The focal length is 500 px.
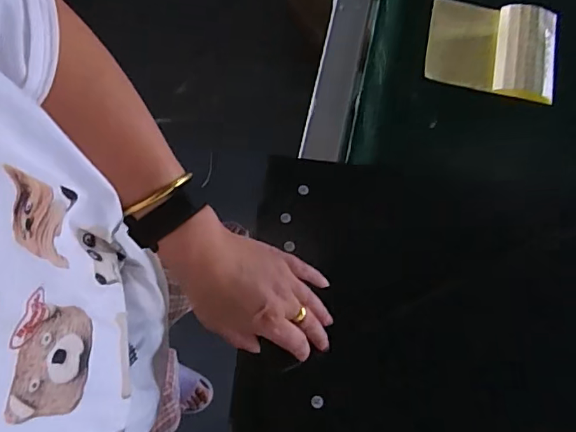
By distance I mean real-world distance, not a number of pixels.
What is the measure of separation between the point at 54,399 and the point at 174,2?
1.63 m

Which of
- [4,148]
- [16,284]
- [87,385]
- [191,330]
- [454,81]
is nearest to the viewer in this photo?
[16,284]

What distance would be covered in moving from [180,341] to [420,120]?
987 millimetres

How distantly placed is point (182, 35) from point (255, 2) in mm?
266

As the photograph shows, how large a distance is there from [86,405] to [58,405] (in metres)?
0.03

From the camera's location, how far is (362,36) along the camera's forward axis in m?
0.65

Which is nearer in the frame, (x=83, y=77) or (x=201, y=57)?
(x=83, y=77)

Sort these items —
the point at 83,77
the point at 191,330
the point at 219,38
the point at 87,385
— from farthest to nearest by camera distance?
the point at 219,38
the point at 191,330
the point at 83,77
the point at 87,385

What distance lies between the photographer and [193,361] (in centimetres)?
135.8

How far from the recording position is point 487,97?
0.63m

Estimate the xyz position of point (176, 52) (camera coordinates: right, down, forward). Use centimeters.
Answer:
(-36.5, -53.5, 160.9)

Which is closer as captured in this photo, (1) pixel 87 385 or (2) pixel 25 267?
(2) pixel 25 267

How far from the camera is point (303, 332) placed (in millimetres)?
433

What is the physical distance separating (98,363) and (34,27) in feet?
0.68

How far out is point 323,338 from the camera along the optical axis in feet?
1.48

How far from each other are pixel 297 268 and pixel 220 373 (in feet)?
3.34

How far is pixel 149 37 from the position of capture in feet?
5.29

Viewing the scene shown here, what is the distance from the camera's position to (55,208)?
27.3 cm

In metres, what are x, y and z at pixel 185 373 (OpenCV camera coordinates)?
(-0.273, 0.419, 1.305)

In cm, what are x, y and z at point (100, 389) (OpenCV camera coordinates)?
(-11.1, 10.2, 28.7)

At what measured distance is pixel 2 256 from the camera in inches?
8.03

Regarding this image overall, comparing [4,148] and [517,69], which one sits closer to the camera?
[4,148]

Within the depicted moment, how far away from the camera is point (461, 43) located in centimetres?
65.5
